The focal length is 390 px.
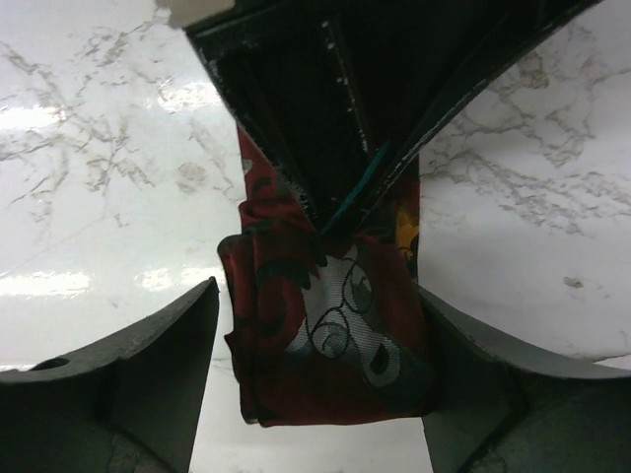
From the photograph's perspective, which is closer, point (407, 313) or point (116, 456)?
point (116, 456)

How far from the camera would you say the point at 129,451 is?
7.4 cm

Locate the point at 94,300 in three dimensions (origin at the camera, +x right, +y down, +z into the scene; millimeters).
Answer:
(-99, 28, 172)

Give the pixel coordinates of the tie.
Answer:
(325, 335)

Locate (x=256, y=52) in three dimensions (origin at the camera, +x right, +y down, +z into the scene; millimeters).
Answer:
(-11, -35, 73)

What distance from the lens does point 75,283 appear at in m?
0.172

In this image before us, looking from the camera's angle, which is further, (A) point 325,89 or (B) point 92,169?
(B) point 92,169

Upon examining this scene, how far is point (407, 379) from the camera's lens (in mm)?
103

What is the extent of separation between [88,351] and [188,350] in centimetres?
2.8

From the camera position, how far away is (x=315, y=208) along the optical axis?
0.119 metres

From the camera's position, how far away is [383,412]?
10.5cm

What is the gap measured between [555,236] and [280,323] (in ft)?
0.360

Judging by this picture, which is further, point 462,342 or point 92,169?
point 92,169

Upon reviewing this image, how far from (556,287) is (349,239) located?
0.286 feet

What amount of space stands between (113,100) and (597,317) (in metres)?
0.211

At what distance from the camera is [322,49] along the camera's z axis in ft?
0.246

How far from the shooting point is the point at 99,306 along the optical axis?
17.3cm

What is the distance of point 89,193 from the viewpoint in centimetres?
16.5
